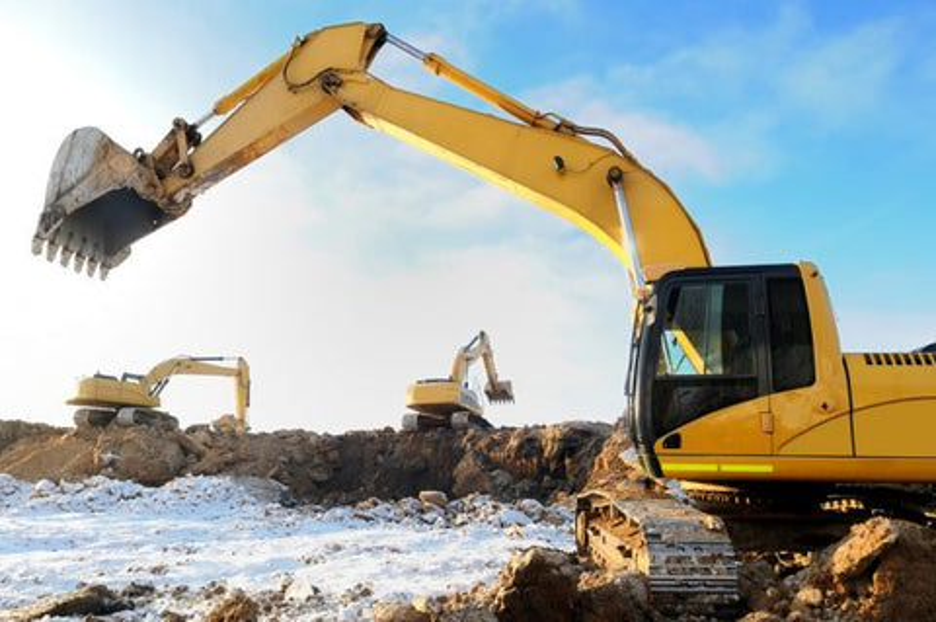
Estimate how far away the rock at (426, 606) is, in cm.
434.4
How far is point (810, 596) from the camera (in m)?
3.879
